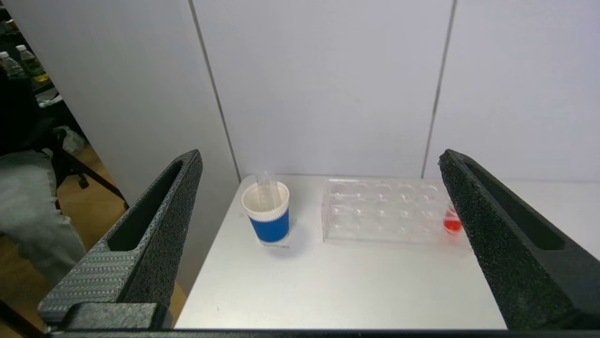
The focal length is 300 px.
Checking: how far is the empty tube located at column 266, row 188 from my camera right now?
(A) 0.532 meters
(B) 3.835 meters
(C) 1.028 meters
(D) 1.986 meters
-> A
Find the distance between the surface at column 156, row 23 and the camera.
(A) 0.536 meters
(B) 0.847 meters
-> A
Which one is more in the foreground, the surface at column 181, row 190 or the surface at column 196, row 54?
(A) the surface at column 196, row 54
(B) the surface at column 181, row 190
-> B
